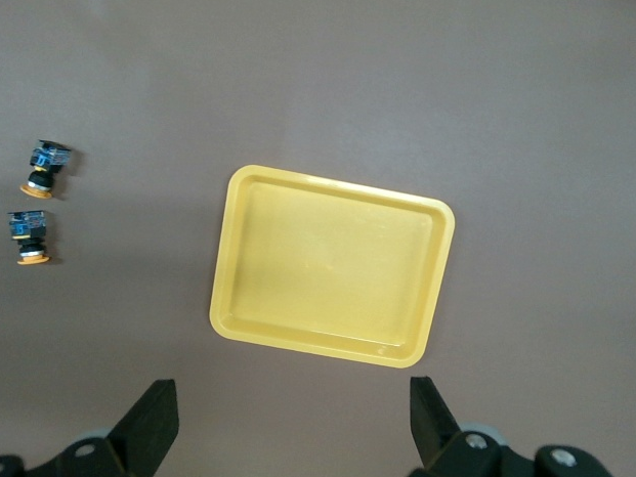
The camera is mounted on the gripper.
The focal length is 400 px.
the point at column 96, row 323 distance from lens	0.629 m
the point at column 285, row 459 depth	0.661 m
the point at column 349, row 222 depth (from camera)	0.604 m
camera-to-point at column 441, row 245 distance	0.583 m
